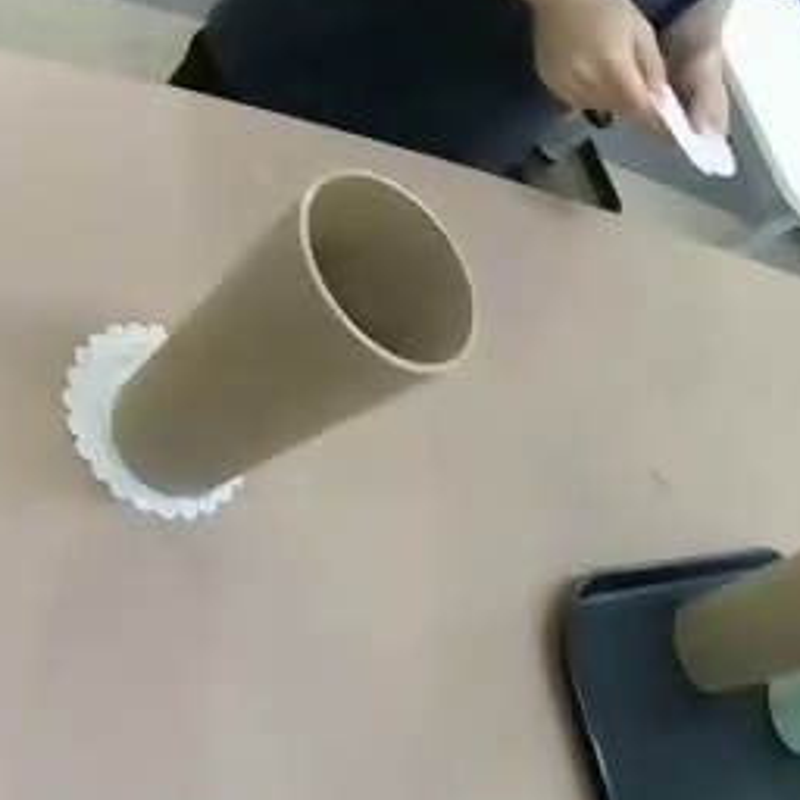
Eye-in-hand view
What does the tan cup at (354, 239) measure across?
approximately 74 millimetres
